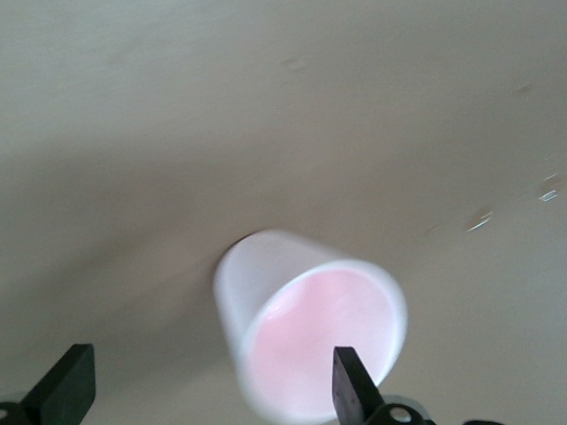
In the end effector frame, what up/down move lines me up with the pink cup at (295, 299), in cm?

0.3 up

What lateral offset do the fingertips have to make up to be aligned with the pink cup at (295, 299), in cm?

4.0 to the right

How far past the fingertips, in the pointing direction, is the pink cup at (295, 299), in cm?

6.1

